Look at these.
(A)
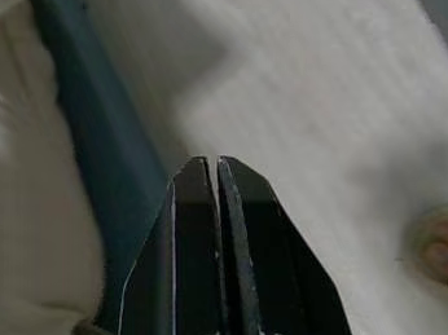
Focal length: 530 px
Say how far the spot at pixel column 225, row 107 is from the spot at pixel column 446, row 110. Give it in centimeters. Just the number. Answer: 27.2
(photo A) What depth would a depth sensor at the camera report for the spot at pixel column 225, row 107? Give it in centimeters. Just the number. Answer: 71.8
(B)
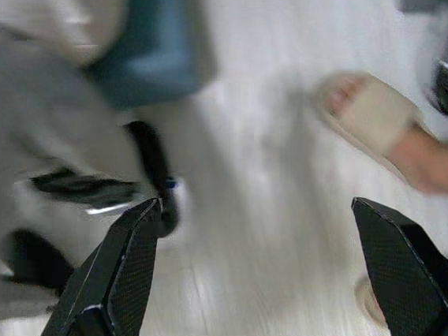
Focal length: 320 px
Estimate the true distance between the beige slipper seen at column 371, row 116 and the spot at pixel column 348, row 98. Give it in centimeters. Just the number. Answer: 4.8
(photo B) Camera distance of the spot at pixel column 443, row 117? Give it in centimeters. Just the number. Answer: 57.8
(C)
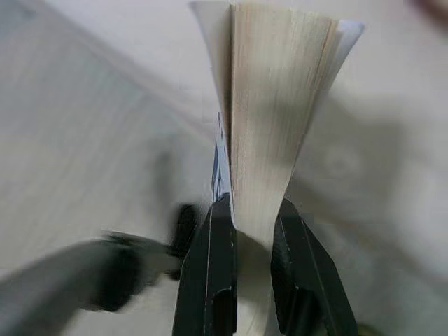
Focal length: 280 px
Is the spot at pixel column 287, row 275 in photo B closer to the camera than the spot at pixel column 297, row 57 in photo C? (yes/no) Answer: no
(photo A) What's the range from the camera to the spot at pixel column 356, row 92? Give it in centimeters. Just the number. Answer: 70.1
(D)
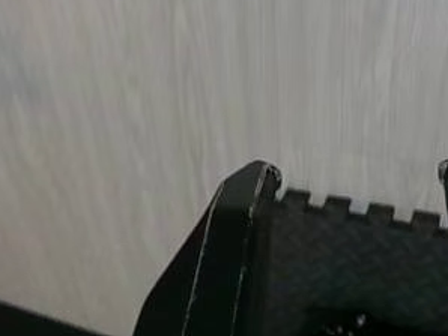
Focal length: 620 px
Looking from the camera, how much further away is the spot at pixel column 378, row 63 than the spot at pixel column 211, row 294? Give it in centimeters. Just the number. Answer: 52.5
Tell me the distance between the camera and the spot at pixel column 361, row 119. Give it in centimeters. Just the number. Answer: 64.8
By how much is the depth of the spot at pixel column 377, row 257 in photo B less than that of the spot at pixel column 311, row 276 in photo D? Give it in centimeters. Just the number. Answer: 71.1
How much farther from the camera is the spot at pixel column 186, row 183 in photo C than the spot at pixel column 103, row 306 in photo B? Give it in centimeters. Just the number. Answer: 65.9
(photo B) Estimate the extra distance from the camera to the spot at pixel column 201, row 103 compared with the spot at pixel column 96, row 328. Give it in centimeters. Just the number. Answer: 50.0
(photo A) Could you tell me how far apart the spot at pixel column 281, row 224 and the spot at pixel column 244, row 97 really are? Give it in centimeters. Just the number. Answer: 64.2
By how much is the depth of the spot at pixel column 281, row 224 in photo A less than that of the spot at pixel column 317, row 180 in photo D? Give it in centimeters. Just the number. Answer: 64.2
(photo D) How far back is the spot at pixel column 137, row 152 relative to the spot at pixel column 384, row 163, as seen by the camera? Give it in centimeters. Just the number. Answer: 14.5
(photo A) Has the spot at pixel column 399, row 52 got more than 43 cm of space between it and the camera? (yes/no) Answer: yes
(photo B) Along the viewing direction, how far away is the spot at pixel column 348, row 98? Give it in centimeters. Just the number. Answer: 53.8
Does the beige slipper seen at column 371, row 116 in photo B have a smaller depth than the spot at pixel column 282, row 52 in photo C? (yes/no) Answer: no
